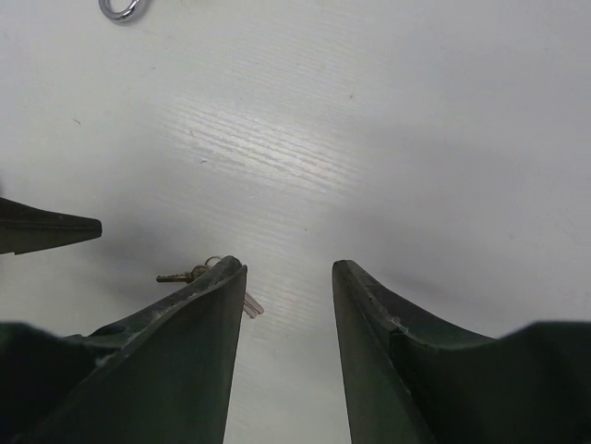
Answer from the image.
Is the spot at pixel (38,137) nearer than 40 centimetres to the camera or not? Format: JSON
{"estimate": true}
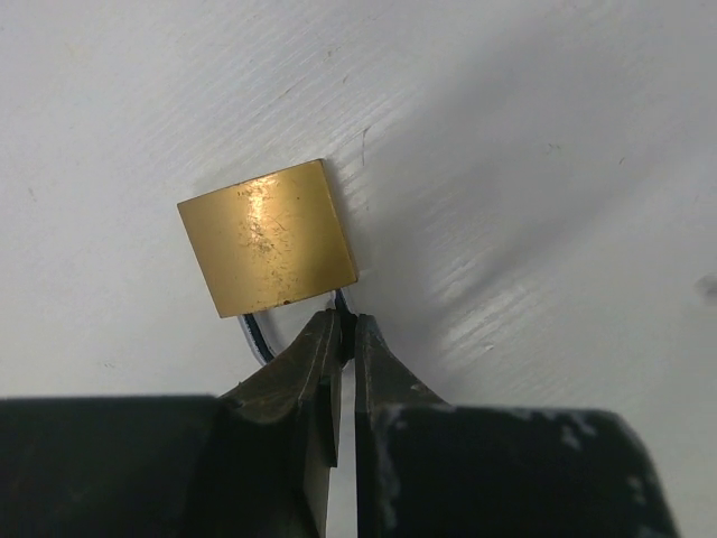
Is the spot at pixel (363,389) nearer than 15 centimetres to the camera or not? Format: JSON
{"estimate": true}
